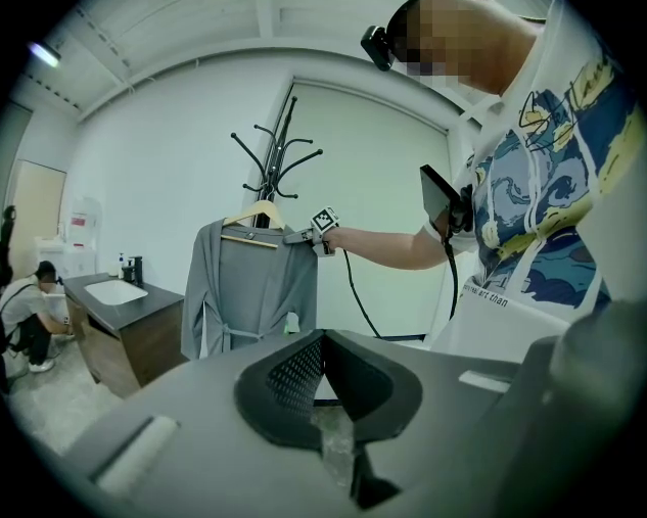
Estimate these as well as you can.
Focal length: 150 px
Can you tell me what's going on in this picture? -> A person in a colorful patterned shirt uses a hand-held gripper near a grey piece of clothing on a hanger by a black coat stand, while someone else crouches in the background near a sink.
Along the viewing direction, how far away is the spot at pixel (360, 264)? Report lengths in cm. -> Roughly 90.5 centimeters.
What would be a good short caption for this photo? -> Handling hung clothing with a gripper
Depth of the spot at pixel (431, 331) minus depth of the garment @ (252, 288)? Report lengths in cm. -> 51.5 centimeters farther.
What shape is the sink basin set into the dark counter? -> It looks like a rectangle with rounded corners.
